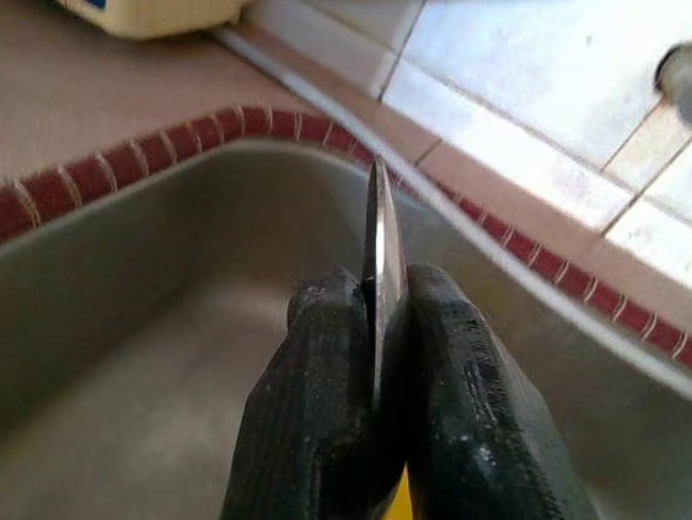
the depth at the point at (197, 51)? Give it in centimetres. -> Approximately 33 cm.
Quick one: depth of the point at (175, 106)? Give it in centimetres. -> About 27 cm from the camera.
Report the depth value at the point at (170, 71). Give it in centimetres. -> It's roughly 29 cm from the lens.
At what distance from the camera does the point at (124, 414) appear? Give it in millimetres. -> It's 300 mm away.
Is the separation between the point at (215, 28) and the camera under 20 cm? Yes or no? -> No.
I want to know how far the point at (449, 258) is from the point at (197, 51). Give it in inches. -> Just about 9 in.
